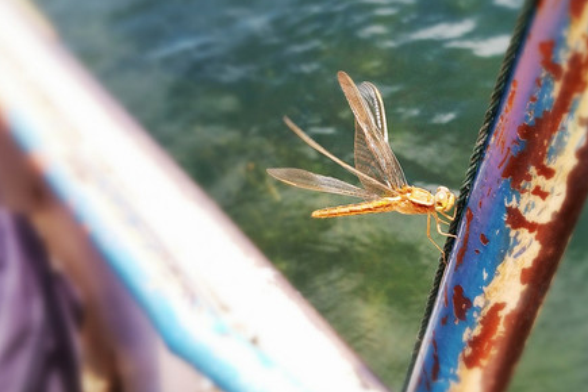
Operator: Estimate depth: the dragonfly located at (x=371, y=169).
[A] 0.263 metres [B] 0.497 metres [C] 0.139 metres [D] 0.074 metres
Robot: A
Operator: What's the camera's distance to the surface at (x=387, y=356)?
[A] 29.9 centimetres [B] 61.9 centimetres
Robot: A
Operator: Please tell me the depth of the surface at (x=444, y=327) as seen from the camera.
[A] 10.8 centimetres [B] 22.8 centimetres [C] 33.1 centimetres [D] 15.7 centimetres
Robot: B
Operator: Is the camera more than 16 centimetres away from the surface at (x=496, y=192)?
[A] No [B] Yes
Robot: B
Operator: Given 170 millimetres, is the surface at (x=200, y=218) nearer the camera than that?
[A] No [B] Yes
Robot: A
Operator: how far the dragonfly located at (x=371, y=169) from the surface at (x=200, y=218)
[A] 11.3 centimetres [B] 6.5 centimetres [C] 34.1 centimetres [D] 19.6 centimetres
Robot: A
